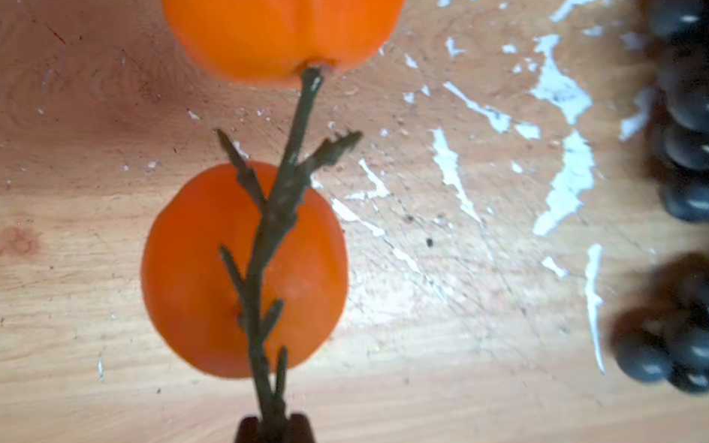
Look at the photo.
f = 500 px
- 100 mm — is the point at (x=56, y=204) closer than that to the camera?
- no
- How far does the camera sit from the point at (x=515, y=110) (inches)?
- 7.8 in
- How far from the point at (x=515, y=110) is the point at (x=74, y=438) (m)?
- 0.210 m
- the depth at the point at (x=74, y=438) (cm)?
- 19.7 cm
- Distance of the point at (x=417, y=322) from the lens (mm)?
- 213 mm
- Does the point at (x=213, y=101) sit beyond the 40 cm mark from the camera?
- no
